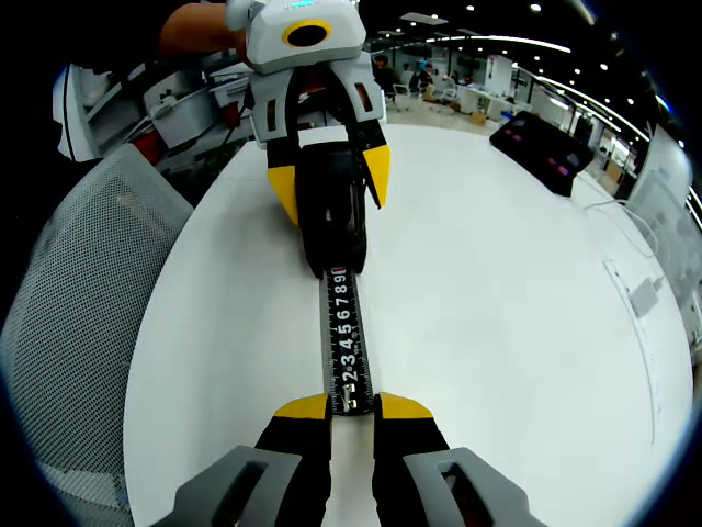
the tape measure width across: 0.025 metres
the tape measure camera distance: 0.125 metres
